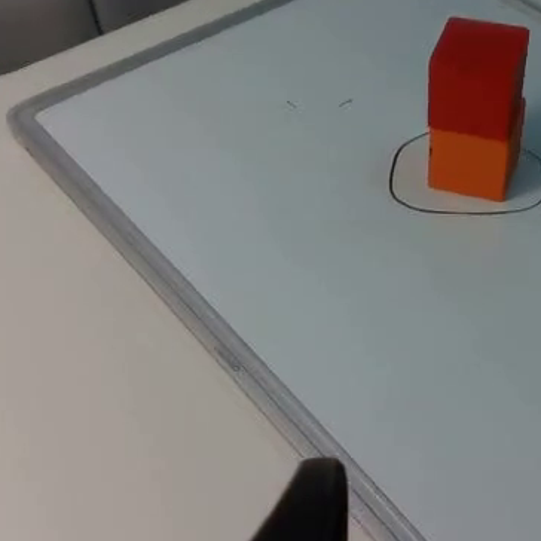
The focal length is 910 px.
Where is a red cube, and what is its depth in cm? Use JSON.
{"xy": [477, 78], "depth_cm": 52.6}
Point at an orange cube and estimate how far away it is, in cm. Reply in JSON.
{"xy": [474, 162], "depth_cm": 57.0}
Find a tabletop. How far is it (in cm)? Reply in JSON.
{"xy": [45, 378], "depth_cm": 50.7}
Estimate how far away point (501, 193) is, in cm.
58.2
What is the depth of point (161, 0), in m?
0.845
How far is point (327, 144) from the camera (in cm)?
63.3
